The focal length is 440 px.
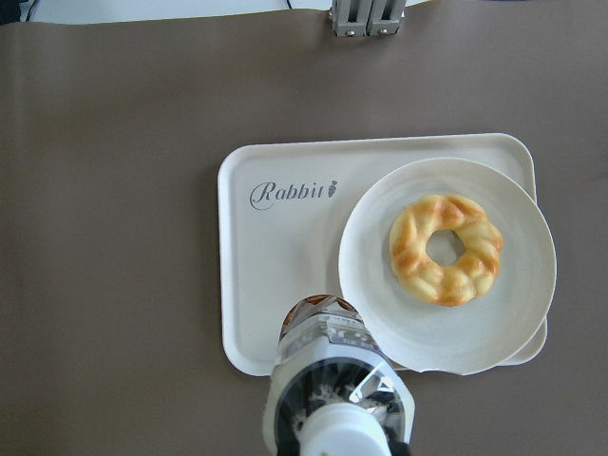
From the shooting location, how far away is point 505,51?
0.444 m

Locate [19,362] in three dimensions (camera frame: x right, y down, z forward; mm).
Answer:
(-283, 135, 433)

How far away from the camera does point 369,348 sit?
209 millimetres

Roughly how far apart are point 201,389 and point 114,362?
9.0 cm

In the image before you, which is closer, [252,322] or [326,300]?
[326,300]

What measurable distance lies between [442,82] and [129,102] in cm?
31.8

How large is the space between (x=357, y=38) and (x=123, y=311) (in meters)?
0.361

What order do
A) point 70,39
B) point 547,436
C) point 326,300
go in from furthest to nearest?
point 70,39 → point 547,436 → point 326,300

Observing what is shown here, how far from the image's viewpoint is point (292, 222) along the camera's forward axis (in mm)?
437

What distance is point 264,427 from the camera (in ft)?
0.646

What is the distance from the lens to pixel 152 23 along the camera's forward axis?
454mm

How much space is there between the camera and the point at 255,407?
0.427 metres

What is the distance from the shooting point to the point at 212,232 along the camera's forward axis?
0.438 metres

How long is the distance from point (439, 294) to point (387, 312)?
0.053 m

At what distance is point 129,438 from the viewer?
427mm

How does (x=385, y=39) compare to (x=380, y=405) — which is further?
(x=385, y=39)

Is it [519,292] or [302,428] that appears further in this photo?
[519,292]

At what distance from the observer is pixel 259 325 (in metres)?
0.430

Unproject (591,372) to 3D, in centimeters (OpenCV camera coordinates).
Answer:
(27.7, 14.2, 42.3)

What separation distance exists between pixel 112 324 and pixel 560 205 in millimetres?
459

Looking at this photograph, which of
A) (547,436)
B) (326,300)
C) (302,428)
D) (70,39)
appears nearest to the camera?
(302,428)

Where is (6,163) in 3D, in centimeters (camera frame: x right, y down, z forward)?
(-30.5, -6.4, 44.6)

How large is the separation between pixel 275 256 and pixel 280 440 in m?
0.257
